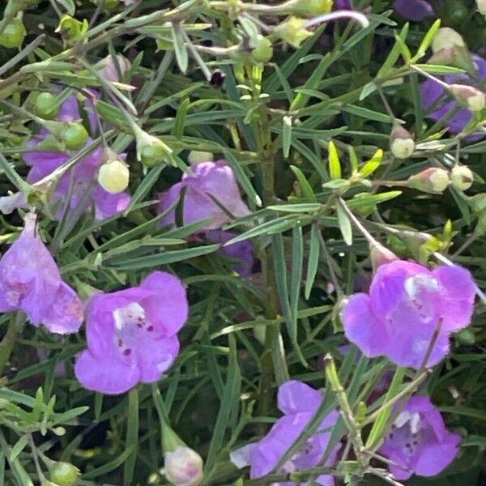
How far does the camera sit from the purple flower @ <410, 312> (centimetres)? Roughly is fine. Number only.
23
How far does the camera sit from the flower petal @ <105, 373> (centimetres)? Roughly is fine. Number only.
24
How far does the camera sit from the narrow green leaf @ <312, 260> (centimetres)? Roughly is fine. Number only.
23
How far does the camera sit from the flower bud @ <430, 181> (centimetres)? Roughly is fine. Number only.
22
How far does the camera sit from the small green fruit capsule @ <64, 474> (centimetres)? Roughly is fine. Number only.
22
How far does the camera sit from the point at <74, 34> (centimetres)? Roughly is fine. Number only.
22
